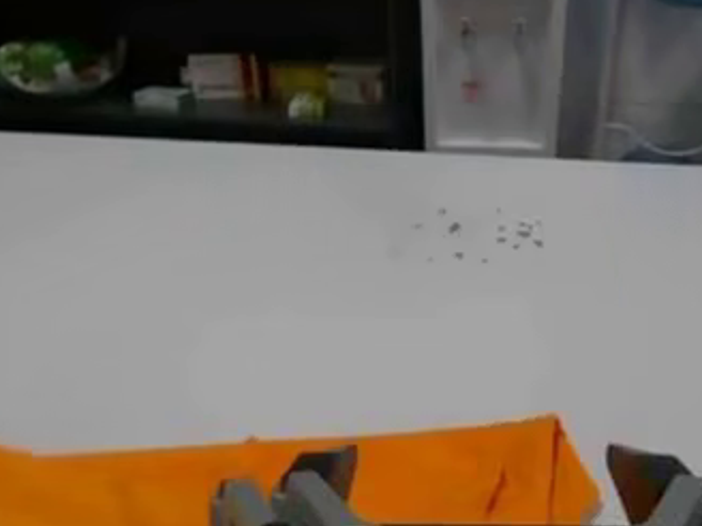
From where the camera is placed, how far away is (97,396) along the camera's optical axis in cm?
42.3

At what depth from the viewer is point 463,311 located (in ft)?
1.52

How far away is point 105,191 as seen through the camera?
0.67m

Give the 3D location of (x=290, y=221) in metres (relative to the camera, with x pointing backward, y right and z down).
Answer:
(-0.593, -0.048, -0.034)

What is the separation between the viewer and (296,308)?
1.576 feet

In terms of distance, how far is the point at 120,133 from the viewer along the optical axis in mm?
1941

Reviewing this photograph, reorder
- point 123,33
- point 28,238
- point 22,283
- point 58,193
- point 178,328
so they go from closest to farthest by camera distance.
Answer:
point 178,328 → point 22,283 → point 28,238 → point 58,193 → point 123,33

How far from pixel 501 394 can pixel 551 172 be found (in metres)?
0.31

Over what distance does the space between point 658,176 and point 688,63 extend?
130.9 centimetres

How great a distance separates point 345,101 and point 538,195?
131.5 cm

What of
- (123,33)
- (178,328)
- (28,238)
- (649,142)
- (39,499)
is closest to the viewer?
(39,499)

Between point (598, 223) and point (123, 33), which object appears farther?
point (123, 33)

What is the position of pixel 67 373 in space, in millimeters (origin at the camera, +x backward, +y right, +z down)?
(-444, -168, 67)

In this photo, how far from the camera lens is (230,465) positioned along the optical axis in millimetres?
359

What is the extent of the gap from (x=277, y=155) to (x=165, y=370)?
32.7cm

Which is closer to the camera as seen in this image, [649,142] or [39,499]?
[39,499]

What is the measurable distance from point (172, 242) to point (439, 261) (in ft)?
0.70

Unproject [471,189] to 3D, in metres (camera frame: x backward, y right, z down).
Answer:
(-0.614, 0.108, -0.065)

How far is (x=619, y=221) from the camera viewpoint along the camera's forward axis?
54.7 cm

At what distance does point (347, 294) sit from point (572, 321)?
15.4 centimetres

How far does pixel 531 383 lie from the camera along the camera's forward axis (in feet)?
1.29

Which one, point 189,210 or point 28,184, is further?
point 28,184

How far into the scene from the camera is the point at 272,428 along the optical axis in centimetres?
38.5
